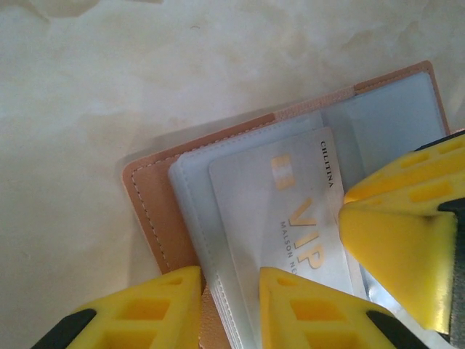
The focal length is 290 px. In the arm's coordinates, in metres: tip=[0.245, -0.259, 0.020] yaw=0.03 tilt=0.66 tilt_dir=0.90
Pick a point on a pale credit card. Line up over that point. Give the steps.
Pale credit card: pixel (280, 193)
Where the gripper would land: (230, 281)
Error right in the image ≈ 0.018 m
Error up in the image ≈ 0.028 m
Image right, in the arm's axes = (cos(yaw), sin(yaw)) = (cos(0.03), sin(0.03)) = (1.000, 0.030)
Image up, in the arm's axes = (-sin(yaw), cos(yaw)) = (-0.030, 1.000)
Move = error right × image right + error up × image up = 0.018 × (1.000, 0.030) + 0.028 × (-0.030, 1.000) = (0.017, 0.029) m
Target = tip + move = (0.245, -0.259) + (0.017, 0.029) = (0.262, -0.230) m
Length of the move = √(0.017² + 0.029²) = 0.034 m
Lined up to begin with (within 0.02 m)? 0.034 ≥ 0.02, so no
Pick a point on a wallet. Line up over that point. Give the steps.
Wallet: pixel (380, 118)
Where the gripper would land: (230, 281)
Error right in the image ≈ 0.073 m
Error up in the image ≈ 0.062 m
Image right, in the arm's axes = (cos(yaw), sin(yaw)) = (cos(0.03), sin(0.03)) = (1.000, 0.030)
Image up, in the arm's axes = (-sin(yaw), cos(yaw)) = (-0.030, 1.000)
Move = error right × image right + error up × image up = 0.073 × (1.000, 0.030) + 0.062 × (-0.030, 1.000) = (0.071, 0.064) m
Target = tip + move = (0.245, -0.259) + (0.071, 0.064) = (0.316, -0.195) m
Length of the move = √(0.071² + 0.064²) = 0.096 m
Lined up to begin with (within 0.02 m)? 0.096 ≥ 0.02, so no
